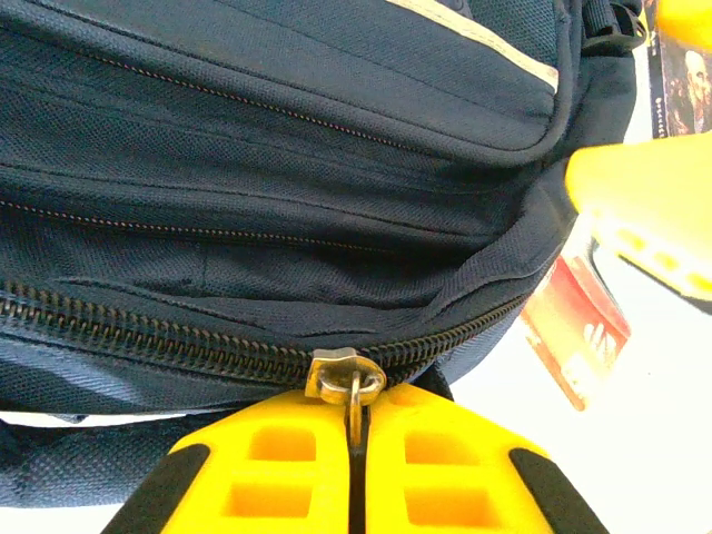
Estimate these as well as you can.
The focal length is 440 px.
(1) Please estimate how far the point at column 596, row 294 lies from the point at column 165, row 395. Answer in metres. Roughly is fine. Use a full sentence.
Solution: As the crow flies, the point at column 596, row 294 to the point at column 165, row 395 is 0.30 m.
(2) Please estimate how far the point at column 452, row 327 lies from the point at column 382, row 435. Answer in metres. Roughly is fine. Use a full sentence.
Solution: As the crow flies, the point at column 452, row 327 to the point at column 382, row 435 is 0.03 m.
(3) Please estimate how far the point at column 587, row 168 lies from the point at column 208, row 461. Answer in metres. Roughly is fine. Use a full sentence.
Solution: As the crow flies, the point at column 587, row 168 to the point at column 208, row 461 is 0.14 m.
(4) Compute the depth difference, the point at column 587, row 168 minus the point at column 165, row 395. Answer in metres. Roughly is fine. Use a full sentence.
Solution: The depth of the point at column 587, row 168 minus the depth of the point at column 165, row 395 comes out to 0.06 m.
